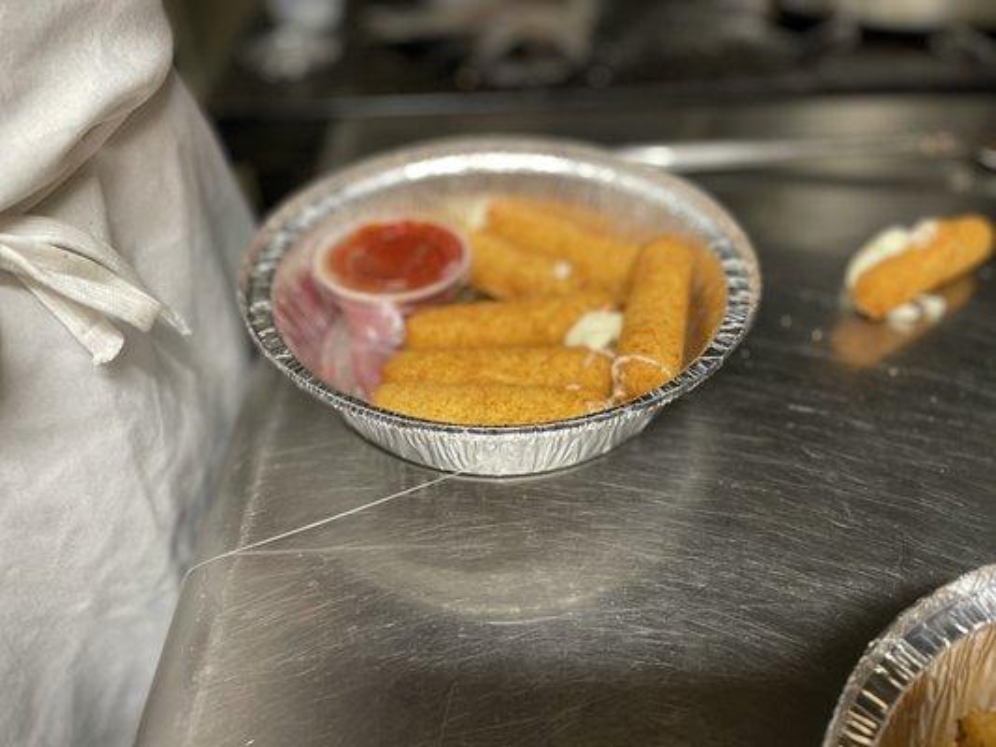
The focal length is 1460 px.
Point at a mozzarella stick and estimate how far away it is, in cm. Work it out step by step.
Location: (484, 402)
Endpoints: (374, 398), (604, 406)
Span in pixels = √((604 − 374)² + (406 − 398)²) = 230 px
True span ≈ 7.3 cm
Distance = focal length × true span / span in pixels = 1460 × 7.3 / 230 = 46.3 cm
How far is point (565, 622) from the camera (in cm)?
43.3
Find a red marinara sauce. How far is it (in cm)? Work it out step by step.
Location: (395, 256)
Endpoints: (324, 267), (462, 249)
Span in pixels = √((462 − 324)² + (267 − 249)²) = 139 px
True span ≈ 5.1 cm
Distance = focal length × true span / span in pixels = 1460 × 5.1 / 139 = 53.6 cm
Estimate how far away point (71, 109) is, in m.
0.41
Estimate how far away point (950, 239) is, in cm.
54.8
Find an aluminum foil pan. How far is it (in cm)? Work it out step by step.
Location: (501, 176)
Endpoints: (240, 284), (759, 281)
Span in pixels = √((759 − 240)² + (284 − 281)²) = 519 px
True span ≈ 19.0 cm
Distance = focal length × true span / span in pixels = 1460 × 19.0 / 519 = 53.4 cm
